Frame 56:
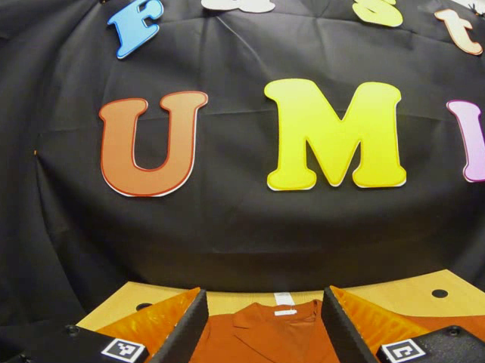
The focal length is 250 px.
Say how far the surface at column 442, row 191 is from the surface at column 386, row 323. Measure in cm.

61.7

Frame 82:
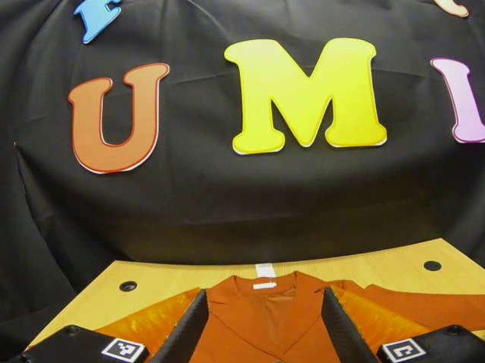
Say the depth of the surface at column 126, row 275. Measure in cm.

61.1

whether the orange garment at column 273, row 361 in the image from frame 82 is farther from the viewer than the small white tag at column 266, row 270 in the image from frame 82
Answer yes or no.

no

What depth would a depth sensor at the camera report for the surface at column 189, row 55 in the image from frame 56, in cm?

58.1

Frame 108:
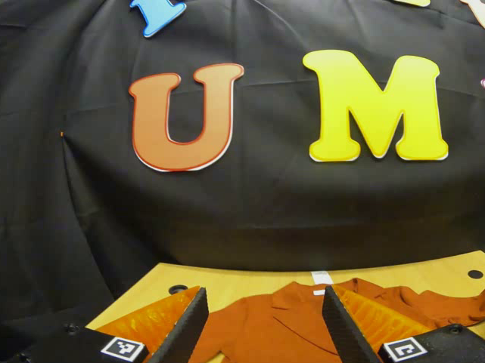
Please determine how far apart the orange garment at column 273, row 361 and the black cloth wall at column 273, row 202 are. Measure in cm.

38.3

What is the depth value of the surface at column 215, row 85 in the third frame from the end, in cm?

56.9

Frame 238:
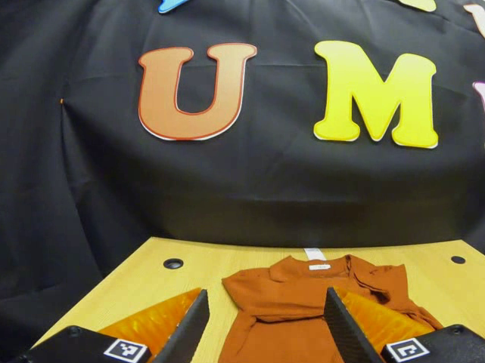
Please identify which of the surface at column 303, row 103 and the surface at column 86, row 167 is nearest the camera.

surface at column 303, row 103

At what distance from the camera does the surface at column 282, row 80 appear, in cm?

52.6

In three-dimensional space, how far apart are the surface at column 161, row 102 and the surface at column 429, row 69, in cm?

73.6

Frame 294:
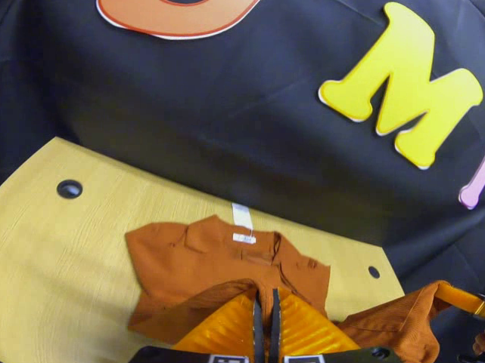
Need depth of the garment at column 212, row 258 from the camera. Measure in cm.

41.8

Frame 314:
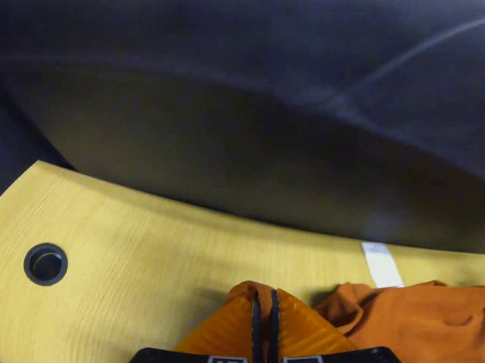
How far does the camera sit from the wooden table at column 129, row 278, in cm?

20.2

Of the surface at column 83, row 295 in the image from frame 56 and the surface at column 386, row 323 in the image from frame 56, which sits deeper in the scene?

surface at column 83, row 295 in the image from frame 56

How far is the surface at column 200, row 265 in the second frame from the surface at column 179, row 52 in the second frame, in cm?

65.1

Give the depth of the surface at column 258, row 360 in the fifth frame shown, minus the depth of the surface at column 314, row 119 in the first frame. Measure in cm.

-46.6

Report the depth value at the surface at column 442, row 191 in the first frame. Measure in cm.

48.3

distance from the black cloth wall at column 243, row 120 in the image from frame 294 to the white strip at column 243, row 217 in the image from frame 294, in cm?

26.7

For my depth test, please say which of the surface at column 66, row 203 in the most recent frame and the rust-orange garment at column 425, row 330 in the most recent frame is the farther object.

surface at column 66, row 203 in the most recent frame

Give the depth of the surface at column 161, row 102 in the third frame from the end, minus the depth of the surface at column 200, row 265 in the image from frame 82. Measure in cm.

-8.5

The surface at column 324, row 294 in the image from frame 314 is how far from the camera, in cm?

22.8

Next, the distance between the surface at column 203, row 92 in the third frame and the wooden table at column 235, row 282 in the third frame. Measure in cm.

56.0

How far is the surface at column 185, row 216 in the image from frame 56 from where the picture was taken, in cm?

57.9

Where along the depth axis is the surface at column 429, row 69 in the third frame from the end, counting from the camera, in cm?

45.3

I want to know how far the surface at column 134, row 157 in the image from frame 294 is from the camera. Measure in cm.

46.8

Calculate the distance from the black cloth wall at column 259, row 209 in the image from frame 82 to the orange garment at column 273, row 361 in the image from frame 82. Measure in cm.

37.0

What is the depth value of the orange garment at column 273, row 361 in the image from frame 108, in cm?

29.3

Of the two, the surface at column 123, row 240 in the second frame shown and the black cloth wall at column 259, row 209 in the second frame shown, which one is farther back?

surface at column 123, row 240 in the second frame shown

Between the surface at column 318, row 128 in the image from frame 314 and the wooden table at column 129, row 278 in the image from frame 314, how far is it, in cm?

22.3

